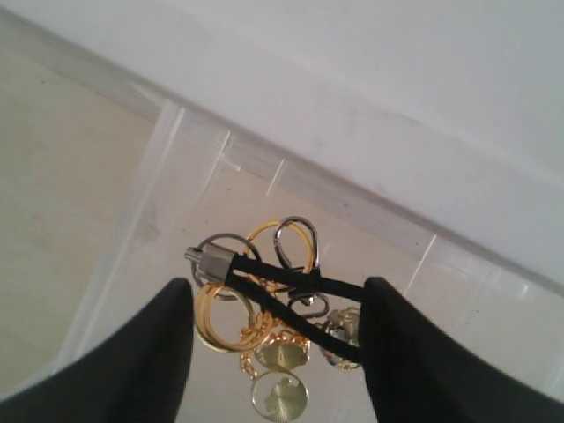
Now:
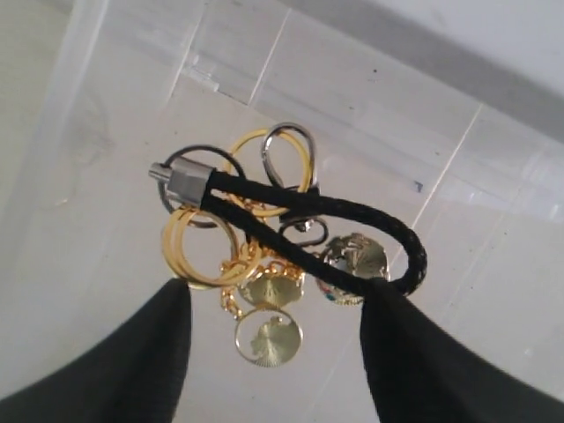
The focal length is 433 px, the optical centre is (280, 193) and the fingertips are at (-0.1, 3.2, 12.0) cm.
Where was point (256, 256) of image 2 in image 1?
[269, 325]
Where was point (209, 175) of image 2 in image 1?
[232, 258]
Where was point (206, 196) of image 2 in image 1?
[229, 274]
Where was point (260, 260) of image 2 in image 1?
[272, 329]
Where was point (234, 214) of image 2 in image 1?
[251, 290]
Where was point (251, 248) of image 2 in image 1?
[265, 318]
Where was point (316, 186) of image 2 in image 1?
[318, 268]
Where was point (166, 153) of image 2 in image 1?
[199, 240]
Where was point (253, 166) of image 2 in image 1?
[267, 250]
